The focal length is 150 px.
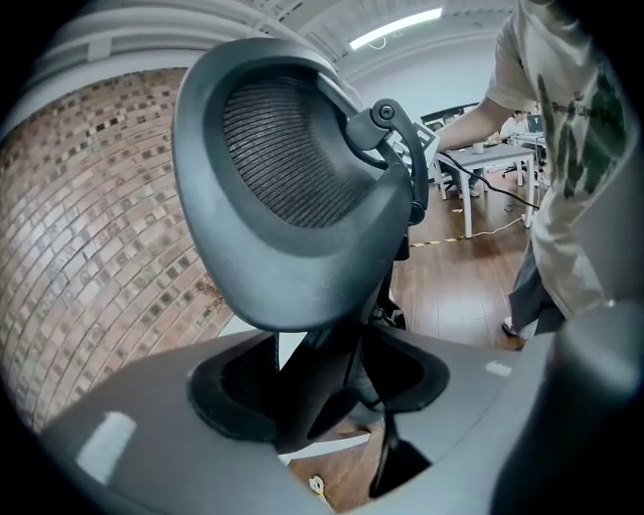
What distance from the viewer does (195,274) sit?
22.27 inches

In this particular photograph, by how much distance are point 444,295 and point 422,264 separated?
0.409m

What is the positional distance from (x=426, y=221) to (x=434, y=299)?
3.940ft

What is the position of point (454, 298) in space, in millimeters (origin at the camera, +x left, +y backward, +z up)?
(-980, -879, -321)

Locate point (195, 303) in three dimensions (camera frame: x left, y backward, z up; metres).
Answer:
(0.558, -0.545, -0.217)

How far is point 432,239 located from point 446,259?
35.7 centimetres

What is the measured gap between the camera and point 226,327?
0.623 meters

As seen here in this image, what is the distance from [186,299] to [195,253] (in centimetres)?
20.7

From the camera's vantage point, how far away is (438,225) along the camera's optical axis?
1554 millimetres

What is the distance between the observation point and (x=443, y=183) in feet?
6.159

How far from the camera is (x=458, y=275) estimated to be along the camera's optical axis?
97.8cm

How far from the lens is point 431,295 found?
3.336 feet

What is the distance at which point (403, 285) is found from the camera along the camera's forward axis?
1246 millimetres

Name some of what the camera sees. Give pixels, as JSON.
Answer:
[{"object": "backrest", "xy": [293, 170]}]

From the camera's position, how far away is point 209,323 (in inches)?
22.71
